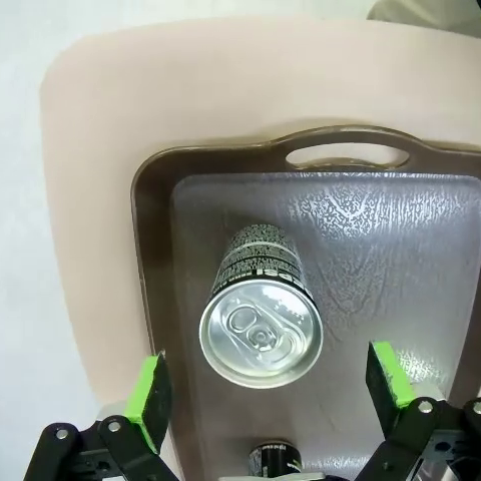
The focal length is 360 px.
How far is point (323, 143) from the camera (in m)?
0.213
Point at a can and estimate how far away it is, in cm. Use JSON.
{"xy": [260, 326], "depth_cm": 14.7}
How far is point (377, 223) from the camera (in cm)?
25.4
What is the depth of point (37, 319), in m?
0.280
